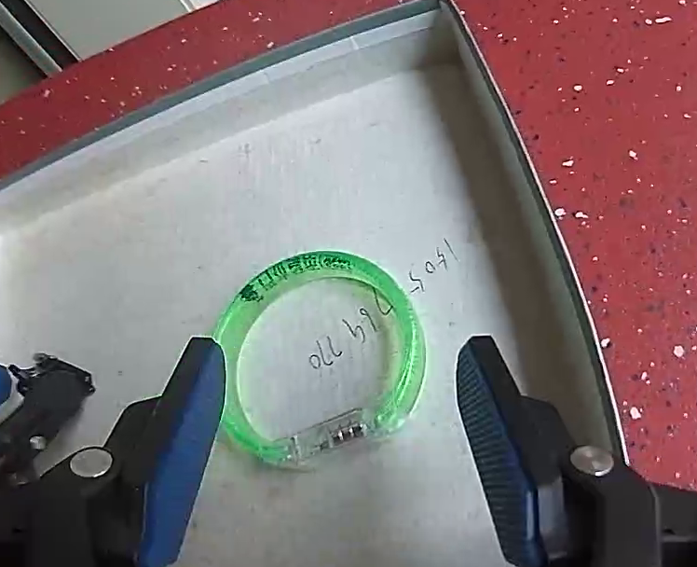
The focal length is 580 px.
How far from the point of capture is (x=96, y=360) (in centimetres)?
23.4

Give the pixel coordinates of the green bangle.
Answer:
[325, 361]

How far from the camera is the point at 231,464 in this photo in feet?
0.64

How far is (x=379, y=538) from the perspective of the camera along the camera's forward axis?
0.17 metres

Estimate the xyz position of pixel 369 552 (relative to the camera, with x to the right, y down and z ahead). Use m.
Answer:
(0.007, 0.085, 0.167)

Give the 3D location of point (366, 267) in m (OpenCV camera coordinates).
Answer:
(0.006, -0.005, 0.195)

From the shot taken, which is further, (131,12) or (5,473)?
(131,12)

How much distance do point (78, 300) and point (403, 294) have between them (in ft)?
0.53

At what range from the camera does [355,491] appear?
17.6 cm

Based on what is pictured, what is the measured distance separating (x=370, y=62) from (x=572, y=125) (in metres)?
0.09

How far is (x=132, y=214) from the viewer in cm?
26.3

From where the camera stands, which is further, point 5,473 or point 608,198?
point 608,198

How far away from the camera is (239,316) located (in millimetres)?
205

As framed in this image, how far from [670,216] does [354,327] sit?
0.12 metres

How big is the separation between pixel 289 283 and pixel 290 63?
9.5 centimetres

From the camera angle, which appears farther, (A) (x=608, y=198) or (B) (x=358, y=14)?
(B) (x=358, y=14)

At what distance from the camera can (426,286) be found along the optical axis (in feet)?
0.65

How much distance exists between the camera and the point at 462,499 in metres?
0.16
